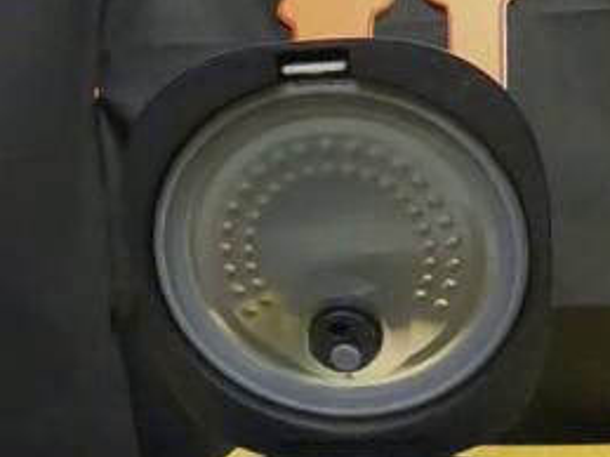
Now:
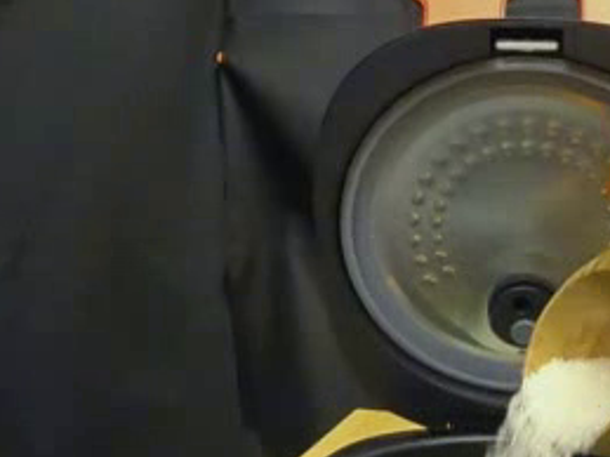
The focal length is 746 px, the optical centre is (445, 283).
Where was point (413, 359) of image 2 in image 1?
[241, 388]
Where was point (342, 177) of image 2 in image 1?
[153, 210]
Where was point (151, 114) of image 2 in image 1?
[30, 151]
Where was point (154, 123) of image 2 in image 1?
[33, 160]
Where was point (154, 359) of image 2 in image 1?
[47, 396]
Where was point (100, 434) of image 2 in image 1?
out of view
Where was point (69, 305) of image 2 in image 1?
out of view
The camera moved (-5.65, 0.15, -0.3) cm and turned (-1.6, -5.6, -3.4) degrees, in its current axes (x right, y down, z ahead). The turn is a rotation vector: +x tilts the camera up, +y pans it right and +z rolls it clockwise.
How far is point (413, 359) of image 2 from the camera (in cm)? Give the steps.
Match in image 1: (241, 388)
Lens distortion: too large to triangulate
Depth ≈ 39.5 cm
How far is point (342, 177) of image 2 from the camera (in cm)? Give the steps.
Match in image 1: (153, 210)
Lens distortion: too large to triangulate
Depth ≈ 36.1 cm
